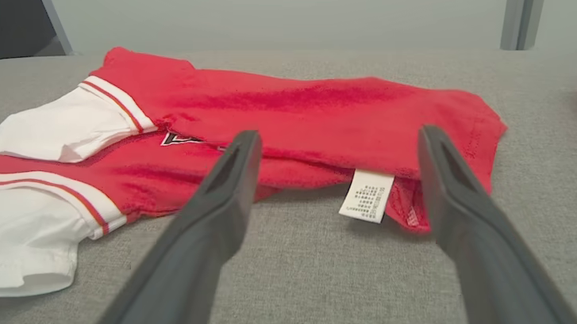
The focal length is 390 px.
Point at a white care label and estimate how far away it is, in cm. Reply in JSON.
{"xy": [363, 204], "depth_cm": 22.1}
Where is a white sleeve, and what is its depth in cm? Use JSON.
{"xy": [60, 131], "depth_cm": 32.0}
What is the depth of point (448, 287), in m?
0.201
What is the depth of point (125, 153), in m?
0.293
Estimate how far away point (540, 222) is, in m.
0.230
